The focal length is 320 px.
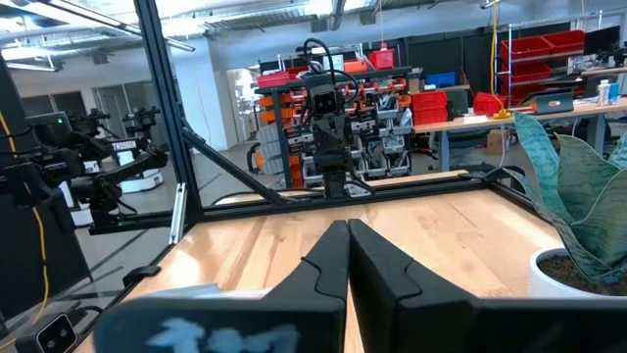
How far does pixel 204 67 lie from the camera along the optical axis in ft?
15.99

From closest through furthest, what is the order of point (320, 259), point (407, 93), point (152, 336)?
point (152, 336), point (320, 259), point (407, 93)

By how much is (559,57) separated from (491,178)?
12.086 feet

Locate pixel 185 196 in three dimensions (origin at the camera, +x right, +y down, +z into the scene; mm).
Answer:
(-286, 40, 698)

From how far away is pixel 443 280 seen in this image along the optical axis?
0.06 m

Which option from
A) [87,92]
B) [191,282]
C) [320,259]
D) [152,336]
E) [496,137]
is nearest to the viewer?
[152,336]

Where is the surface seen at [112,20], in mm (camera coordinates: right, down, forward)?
(-2804, -2183, 4338)

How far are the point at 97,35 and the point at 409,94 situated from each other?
15.113 ft

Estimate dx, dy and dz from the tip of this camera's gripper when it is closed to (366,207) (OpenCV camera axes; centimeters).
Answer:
(10.4, 4.6, 60.0)

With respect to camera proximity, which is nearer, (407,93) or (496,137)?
(407,93)

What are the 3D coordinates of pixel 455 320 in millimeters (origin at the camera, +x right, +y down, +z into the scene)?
(17, 17, 38)

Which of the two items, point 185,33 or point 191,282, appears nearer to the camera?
point 191,282

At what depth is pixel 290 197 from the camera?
0.79 metres

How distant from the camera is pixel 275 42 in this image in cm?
485.4

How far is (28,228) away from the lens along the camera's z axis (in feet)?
5.58

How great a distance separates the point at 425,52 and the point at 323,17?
5.580ft

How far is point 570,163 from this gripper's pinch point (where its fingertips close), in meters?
0.22

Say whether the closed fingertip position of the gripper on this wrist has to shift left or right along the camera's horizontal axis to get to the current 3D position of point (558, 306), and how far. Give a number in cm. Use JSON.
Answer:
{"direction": "right", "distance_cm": 1.6}

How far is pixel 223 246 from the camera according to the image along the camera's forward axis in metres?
0.60

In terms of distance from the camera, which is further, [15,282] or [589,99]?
[589,99]

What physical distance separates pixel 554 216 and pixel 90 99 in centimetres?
565.2

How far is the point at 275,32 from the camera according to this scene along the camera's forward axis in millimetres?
4827

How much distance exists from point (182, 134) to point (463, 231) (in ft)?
1.95

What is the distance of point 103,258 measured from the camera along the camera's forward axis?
2.43m

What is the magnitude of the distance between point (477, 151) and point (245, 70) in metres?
3.52

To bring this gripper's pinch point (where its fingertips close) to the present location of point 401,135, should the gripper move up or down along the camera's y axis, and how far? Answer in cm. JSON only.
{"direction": "up", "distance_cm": 31.3}

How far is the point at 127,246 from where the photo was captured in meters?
2.62
